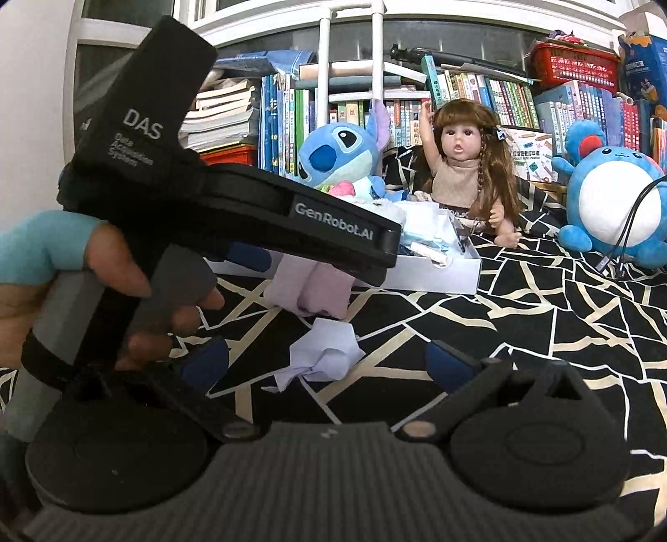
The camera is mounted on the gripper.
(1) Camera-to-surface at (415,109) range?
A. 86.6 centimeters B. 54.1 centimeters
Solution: B.
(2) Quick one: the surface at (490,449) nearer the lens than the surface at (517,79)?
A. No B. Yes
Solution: B.
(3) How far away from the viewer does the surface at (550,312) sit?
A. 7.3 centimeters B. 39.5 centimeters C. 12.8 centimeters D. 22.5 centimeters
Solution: D.
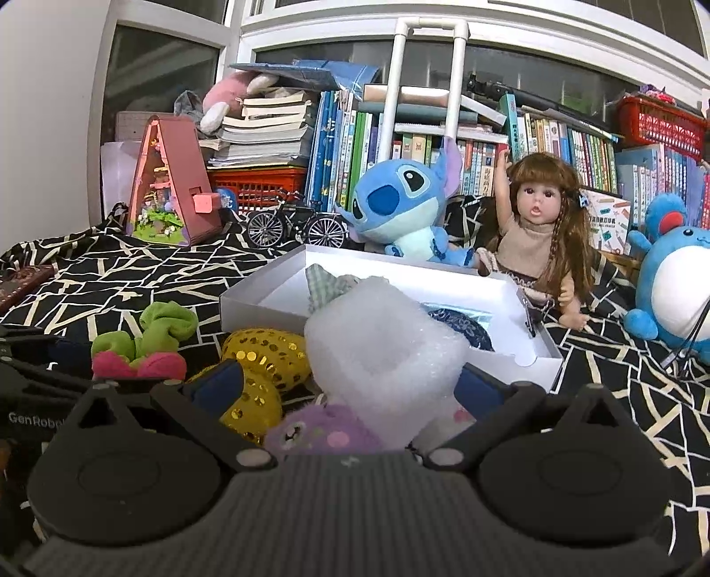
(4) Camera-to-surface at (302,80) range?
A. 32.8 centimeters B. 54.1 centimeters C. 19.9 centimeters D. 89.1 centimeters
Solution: B.
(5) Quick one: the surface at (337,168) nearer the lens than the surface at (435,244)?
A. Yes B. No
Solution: B.
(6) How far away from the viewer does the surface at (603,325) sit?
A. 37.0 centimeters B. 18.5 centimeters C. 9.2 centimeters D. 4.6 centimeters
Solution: A.
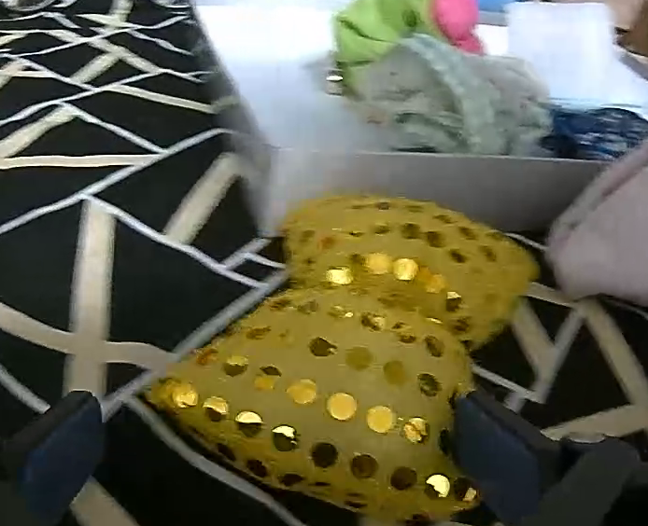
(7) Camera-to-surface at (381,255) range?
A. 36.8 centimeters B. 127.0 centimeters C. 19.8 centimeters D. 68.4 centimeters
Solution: C.
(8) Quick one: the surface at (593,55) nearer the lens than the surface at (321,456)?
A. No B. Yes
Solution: A.
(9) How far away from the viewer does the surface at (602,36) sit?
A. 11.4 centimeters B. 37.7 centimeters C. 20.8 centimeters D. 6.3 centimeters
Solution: B.
